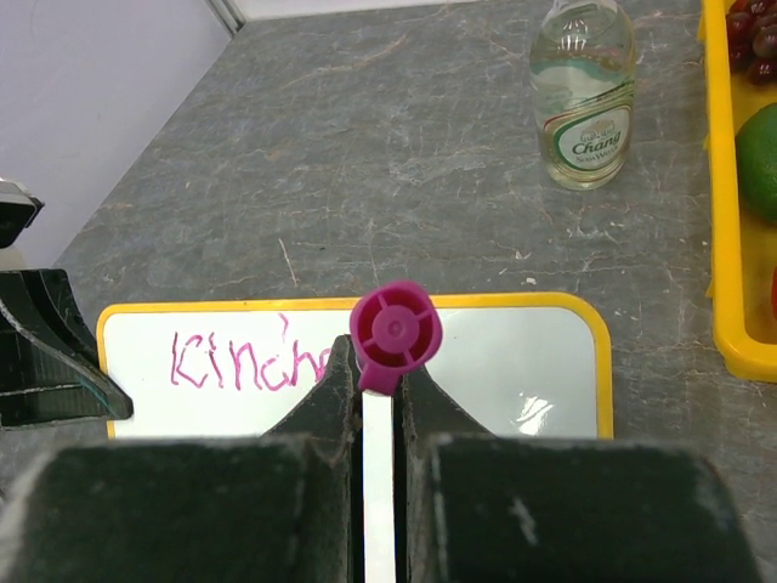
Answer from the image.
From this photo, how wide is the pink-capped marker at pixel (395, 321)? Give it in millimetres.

18 millimetres.

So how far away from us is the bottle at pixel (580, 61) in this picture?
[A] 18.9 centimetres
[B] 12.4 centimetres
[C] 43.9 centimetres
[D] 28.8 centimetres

[D]

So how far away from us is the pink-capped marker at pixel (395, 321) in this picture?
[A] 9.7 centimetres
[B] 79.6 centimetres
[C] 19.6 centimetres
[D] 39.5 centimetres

[A]

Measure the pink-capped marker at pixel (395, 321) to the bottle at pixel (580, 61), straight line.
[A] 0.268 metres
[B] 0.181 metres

[A]

